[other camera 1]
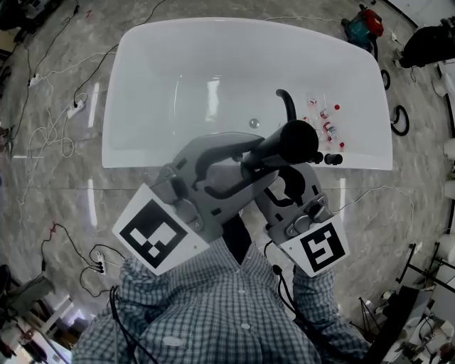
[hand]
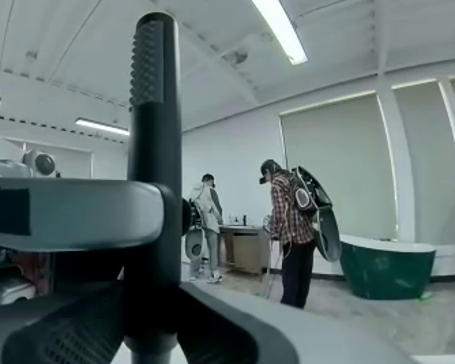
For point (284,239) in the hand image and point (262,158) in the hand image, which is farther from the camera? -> point (262,158) in the hand image
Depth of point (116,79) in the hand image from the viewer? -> 8.9 ft
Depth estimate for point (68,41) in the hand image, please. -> 5.6 ft
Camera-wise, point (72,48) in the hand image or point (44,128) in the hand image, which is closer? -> point (72,48) in the hand image
